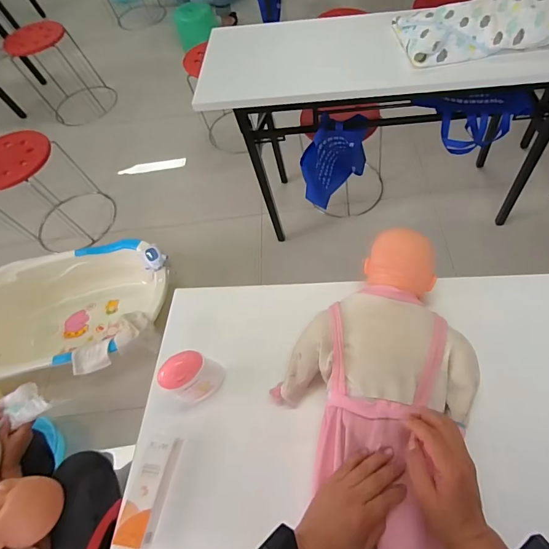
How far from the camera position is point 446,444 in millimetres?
414

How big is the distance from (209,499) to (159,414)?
0.15 m

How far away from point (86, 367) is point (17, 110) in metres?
1.89

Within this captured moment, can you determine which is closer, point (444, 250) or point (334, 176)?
point (334, 176)

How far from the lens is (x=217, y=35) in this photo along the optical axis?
111.4 centimetres

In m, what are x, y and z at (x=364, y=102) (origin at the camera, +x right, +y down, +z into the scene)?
(0.295, -0.555, 1.104)

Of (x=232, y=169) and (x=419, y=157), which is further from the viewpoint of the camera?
(x=232, y=169)

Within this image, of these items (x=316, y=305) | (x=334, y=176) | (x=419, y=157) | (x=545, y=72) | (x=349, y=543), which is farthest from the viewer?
(x=419, y=157)

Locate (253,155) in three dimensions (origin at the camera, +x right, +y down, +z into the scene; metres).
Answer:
(-0.057, -0.392, 1.191)

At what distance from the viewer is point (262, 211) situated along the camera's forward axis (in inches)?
67.75

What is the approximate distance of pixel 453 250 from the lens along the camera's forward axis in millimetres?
1436

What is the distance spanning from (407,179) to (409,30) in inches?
32.50

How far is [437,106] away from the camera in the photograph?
40.67 inches

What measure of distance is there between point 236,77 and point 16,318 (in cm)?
118.7

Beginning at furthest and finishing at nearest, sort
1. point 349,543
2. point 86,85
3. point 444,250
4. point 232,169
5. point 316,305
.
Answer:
1. point 86,85
2. point 232,169
3. point 444,250
4. point 316,305
5. point 349,543

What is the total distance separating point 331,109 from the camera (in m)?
1.15

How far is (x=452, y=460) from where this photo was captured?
41.1 cm

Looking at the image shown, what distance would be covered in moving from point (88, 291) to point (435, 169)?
158.3 cm

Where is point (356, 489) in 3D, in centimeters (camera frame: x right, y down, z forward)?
(10.3, 25.3, 45.8)

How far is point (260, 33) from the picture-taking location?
111.5 cm

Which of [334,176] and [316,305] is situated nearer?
[316,305]

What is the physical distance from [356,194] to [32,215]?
1459 mm

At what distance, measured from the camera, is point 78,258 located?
162.8 cm
